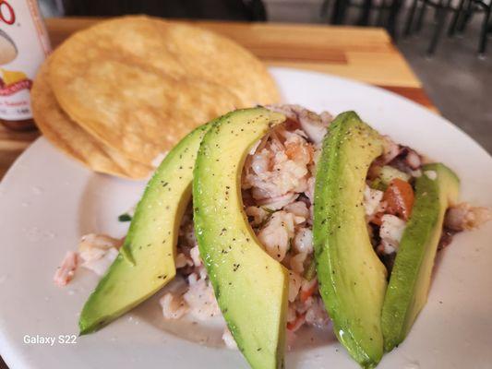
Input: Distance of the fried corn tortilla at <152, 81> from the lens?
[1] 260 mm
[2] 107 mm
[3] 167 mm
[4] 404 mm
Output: [4]
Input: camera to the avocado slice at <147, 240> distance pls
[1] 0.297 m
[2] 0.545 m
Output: [1]
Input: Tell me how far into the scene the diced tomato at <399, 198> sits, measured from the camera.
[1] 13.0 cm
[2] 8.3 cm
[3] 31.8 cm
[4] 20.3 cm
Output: [3]
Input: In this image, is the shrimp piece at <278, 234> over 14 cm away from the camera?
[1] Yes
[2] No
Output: [1]
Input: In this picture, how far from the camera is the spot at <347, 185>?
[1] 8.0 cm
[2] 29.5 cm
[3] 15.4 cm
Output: [2]
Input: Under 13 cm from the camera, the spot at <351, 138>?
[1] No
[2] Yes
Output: [1]
